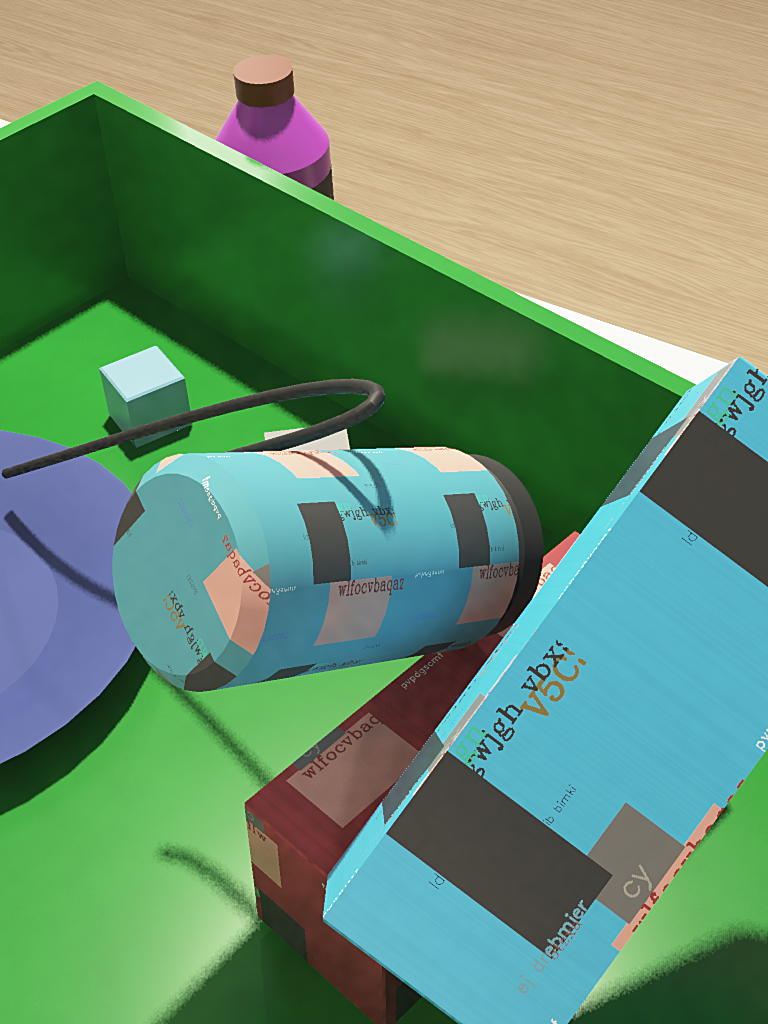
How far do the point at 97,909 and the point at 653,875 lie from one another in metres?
0.253

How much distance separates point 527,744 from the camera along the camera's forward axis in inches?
18.10

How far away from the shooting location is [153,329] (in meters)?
0.888

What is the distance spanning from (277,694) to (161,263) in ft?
0.989

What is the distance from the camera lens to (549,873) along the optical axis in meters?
0.458

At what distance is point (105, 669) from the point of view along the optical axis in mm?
682

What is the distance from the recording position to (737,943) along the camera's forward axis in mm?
597

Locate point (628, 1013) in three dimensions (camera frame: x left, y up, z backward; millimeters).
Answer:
(-88, -180, -578)

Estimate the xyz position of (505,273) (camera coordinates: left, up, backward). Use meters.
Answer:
(-0.168, 0.329, -2.217)

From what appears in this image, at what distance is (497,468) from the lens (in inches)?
23.10

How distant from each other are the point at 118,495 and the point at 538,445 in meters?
0.199

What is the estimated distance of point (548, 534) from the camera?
0.757 m

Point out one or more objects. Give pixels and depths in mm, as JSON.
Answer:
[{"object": "jar", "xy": [320, 560], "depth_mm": 495}]

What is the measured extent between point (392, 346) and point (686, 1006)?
1.110 ft

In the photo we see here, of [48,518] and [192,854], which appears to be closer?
[192,854]

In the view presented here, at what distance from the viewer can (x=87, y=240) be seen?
2.918ft

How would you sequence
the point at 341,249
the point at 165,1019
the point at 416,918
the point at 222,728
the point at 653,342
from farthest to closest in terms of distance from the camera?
the point at 653,342 > the point at 341,249 > the point at 222,728 > the point at 165,1019 > the point at 416,918

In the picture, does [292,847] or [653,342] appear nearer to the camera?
[292,847]
